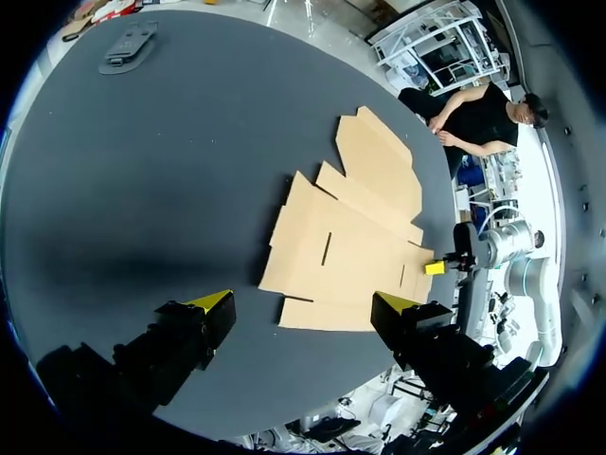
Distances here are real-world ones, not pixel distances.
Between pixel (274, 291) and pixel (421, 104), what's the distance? 123.8 centimetres
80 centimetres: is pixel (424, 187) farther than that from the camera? no
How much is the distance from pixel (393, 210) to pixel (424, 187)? 19.4 centimetres
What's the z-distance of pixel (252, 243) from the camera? 20.4 centimetres
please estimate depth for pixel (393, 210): 34.5 centimetres
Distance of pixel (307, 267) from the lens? 23.5 centimetres
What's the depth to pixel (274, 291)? 21.0 centimetres
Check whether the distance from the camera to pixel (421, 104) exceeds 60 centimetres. yes
